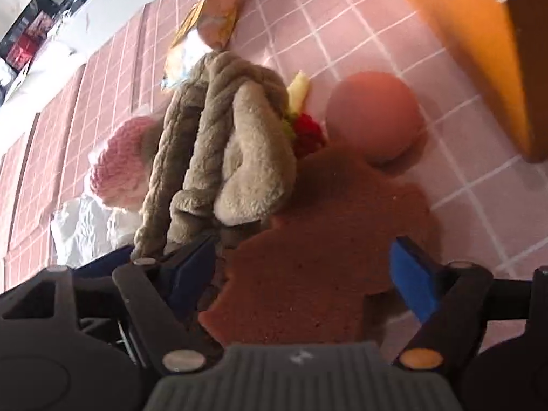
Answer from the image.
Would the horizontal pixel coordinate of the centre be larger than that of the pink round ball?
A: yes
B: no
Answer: B
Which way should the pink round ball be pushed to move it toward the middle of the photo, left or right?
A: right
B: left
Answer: B
